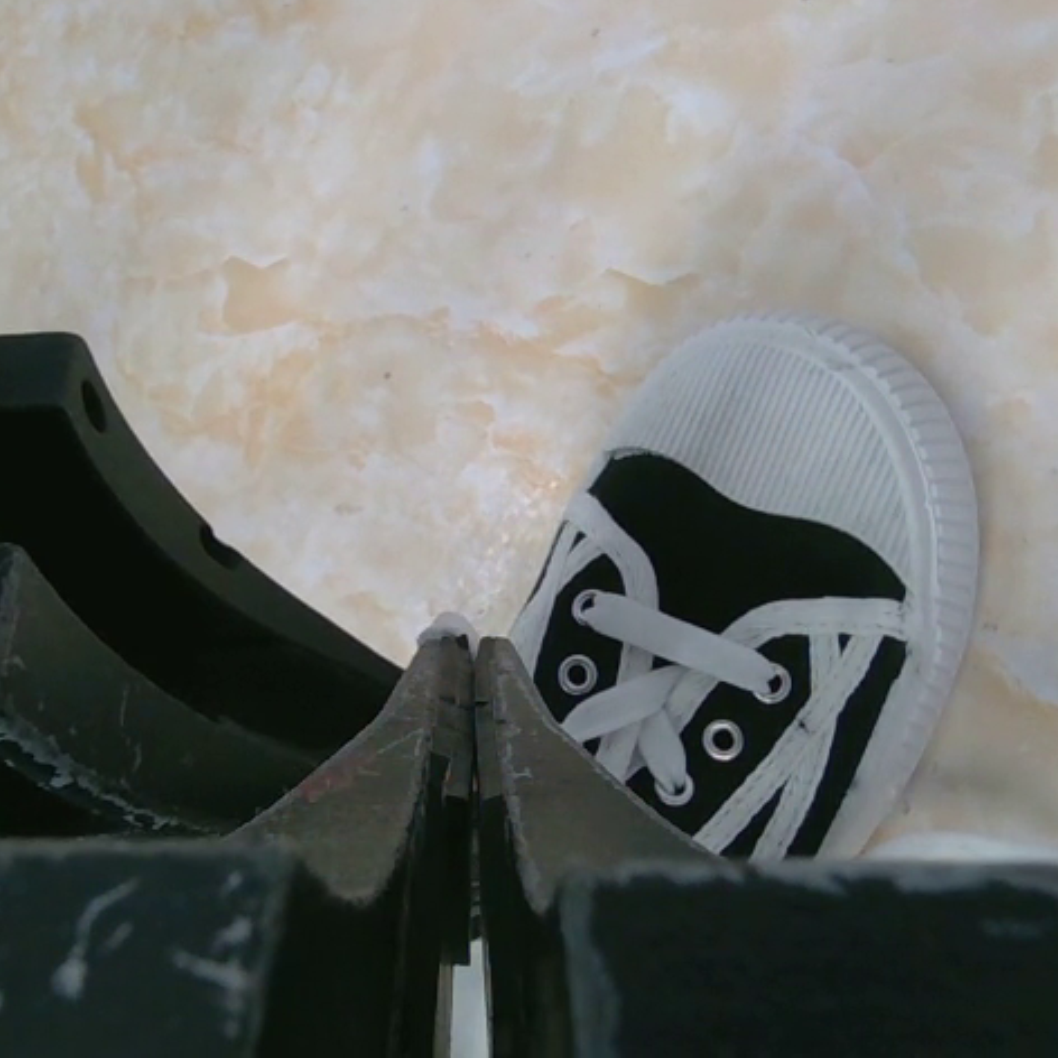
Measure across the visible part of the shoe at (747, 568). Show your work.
Real size ≈ 9.3 cm
Opposite edges: (587, 478), (950, 682)
Size in the image = √((950 - 587)² + (682 - 478)²) = 416 px
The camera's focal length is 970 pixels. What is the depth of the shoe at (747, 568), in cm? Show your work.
Distance = focal length × real size / size in the image = 970 × 9.3 / 416 = 21.7 cm
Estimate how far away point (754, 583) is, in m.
0.213
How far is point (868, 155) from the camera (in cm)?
25.7
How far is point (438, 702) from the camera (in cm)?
11.2
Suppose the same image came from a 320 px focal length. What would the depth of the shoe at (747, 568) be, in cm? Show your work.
Distance = focal length × real size / size in the image = 320 × 9.3 / 416 = 7.2 cm
